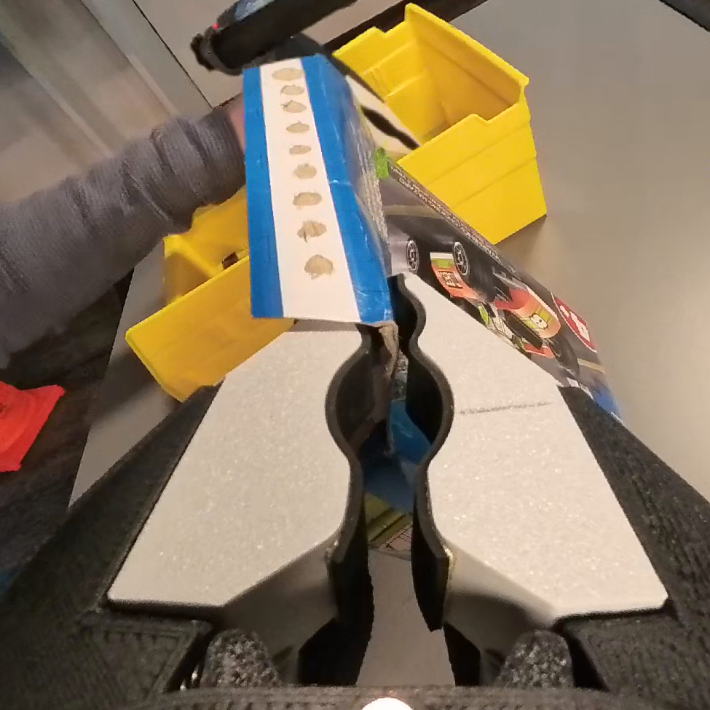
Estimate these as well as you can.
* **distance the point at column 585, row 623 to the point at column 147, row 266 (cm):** 64.5
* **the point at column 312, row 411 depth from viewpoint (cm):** 9.3
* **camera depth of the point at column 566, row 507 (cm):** 7.5
